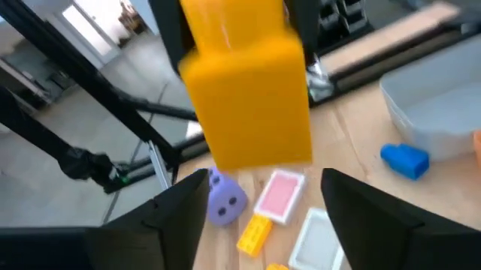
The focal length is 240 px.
Does the blue brick near (406, 158) measure less than 1 in from side to side? Answer yes or no.
=> no
Does the small yellow plastic brick near (249, 244) measure less than 3.1 in from side to side? Answer yes or no.
=> yes
Please report the distance between the lens and the blue brick near (406, 158).
=> 13 in
